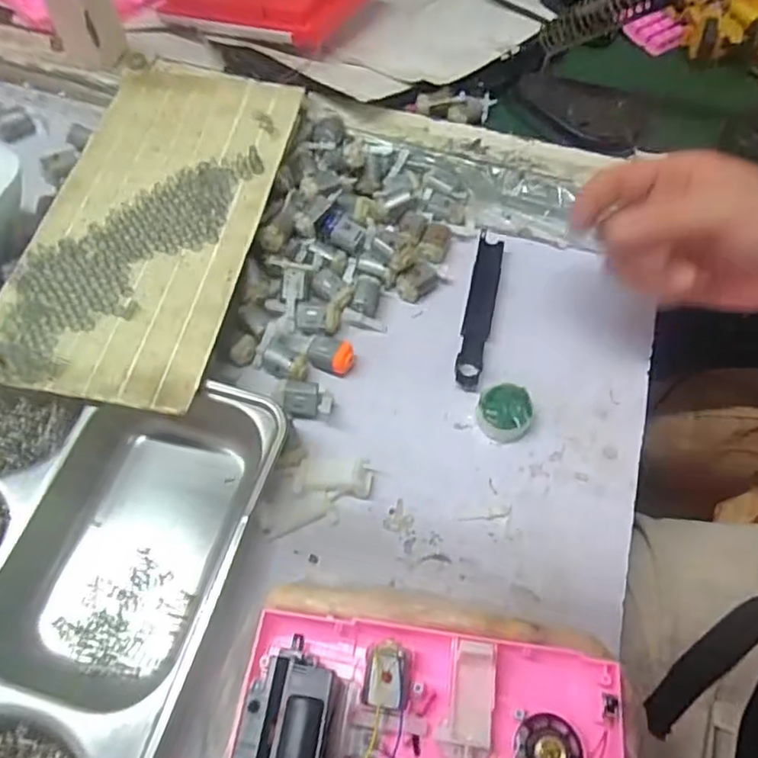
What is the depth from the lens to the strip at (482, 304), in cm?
41.6
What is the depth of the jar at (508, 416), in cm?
36.8
